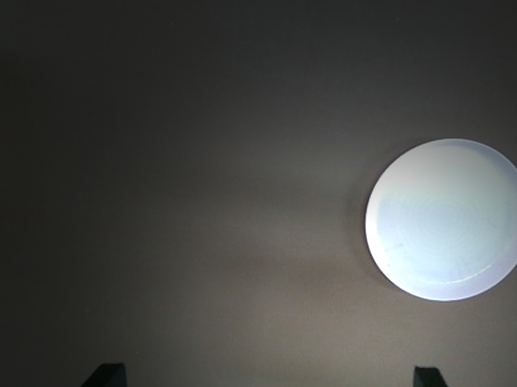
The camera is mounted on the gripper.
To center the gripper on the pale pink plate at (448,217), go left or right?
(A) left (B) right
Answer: (B)
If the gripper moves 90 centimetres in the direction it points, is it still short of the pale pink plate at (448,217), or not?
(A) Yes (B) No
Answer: (B)
